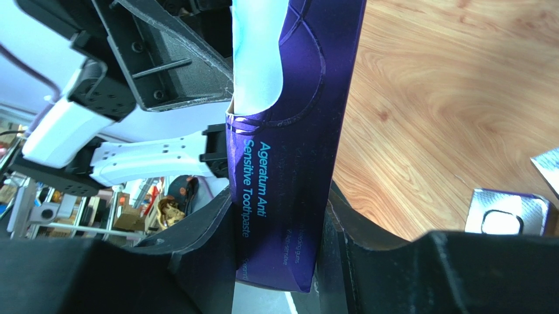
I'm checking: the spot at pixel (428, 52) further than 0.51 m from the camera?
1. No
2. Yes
1.
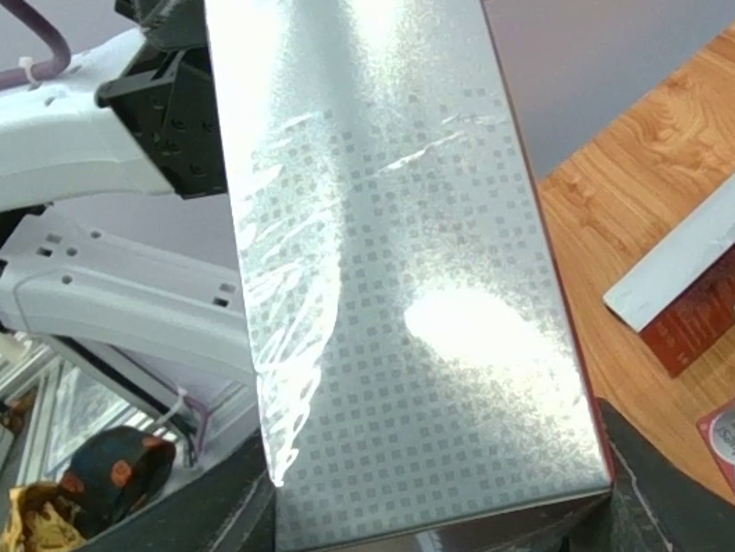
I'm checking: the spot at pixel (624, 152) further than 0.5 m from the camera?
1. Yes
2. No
1.
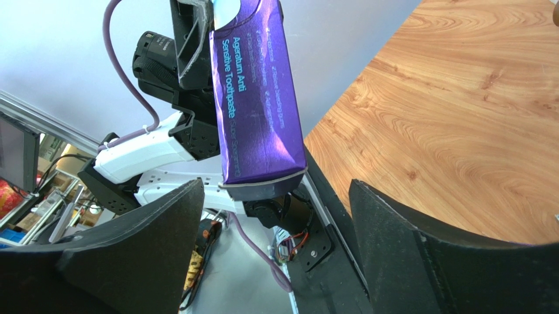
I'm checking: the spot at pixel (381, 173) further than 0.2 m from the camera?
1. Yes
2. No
1.
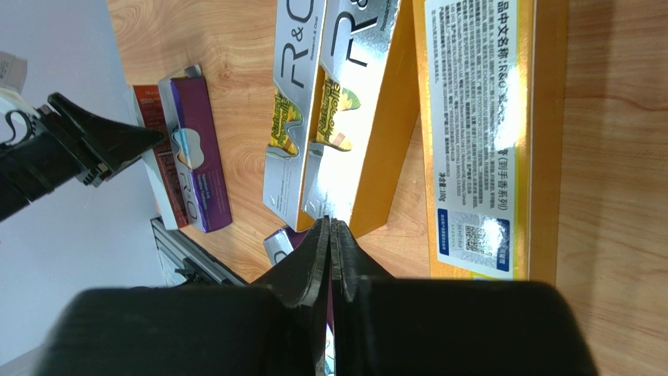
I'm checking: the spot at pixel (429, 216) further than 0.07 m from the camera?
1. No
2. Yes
2.
